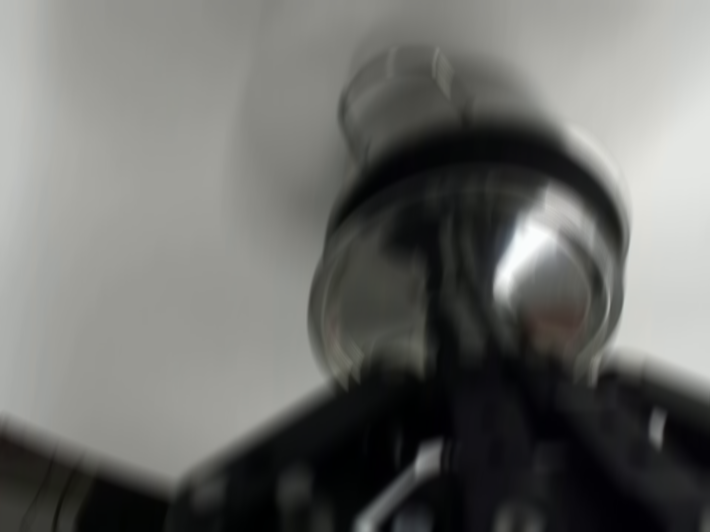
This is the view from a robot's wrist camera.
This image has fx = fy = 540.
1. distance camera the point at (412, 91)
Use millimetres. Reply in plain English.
The point at (412, 91) is at a depth of 211 millimeters.
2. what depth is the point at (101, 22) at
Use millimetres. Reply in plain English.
The depth at the point at (101, 22) is 210 millimeters.
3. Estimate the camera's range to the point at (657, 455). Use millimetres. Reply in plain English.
From the lens, the point at (657, 455) is about 88 millimeters away.
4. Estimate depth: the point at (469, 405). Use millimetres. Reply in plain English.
In camera coordinates, the point at (469, 405) has a depth of 100 millimeters.
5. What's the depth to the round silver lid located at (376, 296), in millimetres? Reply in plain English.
The photo places the round silver lid located at (376, 296) at a depth of 186 millimeters.
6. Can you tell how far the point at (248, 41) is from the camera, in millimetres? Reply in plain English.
In this image, the depth of the point at (248, 41) is roughly 212 millimeters.
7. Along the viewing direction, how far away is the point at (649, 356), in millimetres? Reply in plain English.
In camera coordinates, the point at (649, 356) has a depth of 293 millimeters.
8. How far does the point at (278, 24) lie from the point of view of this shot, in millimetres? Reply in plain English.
The range from the camera to the point at (278, 24) is 208 millimeters.
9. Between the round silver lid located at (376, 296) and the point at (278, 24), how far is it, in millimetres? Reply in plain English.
Measured in 3D, the distance from the point at (278, 24) to the round silver lid located at (376, 296) is 111 millimeters.
